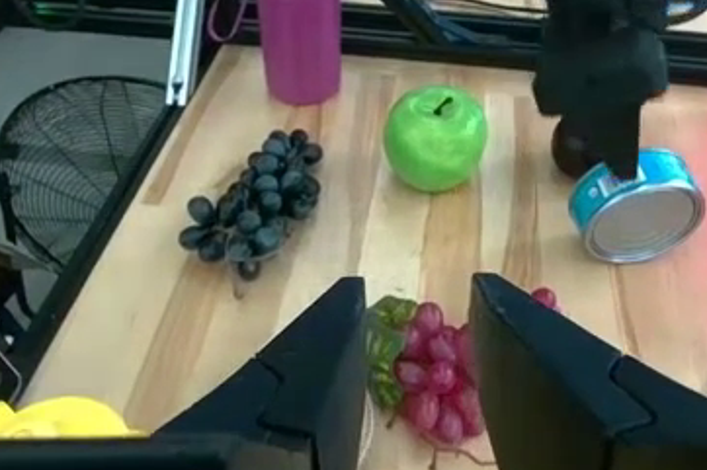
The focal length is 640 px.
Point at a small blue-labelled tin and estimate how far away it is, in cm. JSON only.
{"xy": [635, 215], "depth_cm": 42.3}
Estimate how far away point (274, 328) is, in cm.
42.0
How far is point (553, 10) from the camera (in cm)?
35.3
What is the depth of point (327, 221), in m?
0.489
